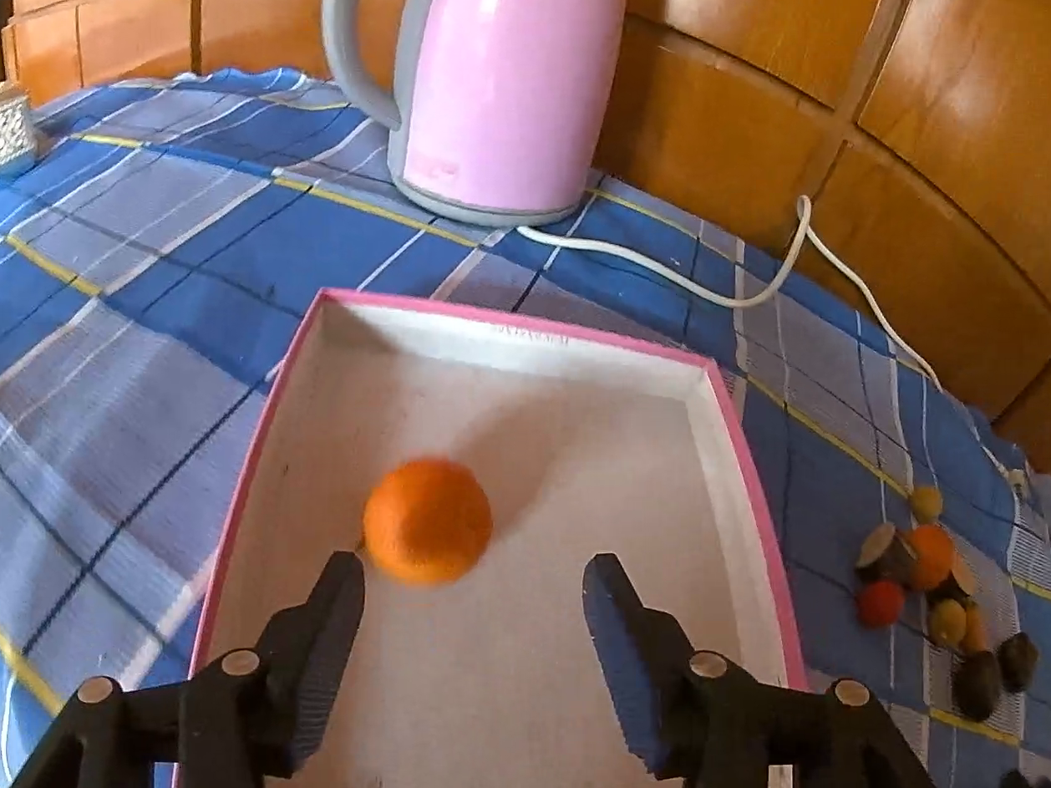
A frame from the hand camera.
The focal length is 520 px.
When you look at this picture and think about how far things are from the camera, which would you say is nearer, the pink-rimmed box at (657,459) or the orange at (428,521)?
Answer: The orange is closest.
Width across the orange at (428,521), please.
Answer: My estimate is 4.1 centimetres.
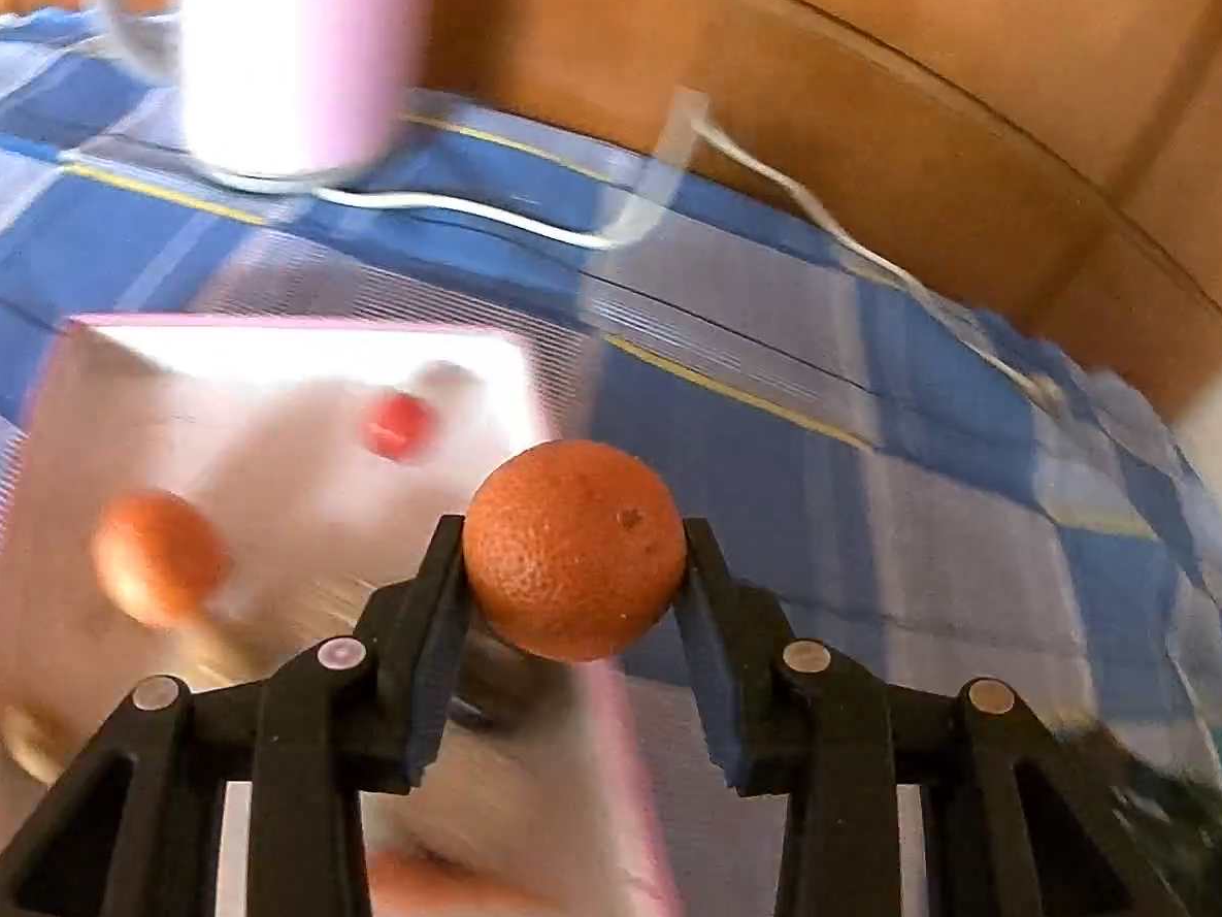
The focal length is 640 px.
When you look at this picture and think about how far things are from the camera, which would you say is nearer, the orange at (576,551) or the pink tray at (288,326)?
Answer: The orange is closest.
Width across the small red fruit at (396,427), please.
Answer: My estimate is 2.7 centimetres.
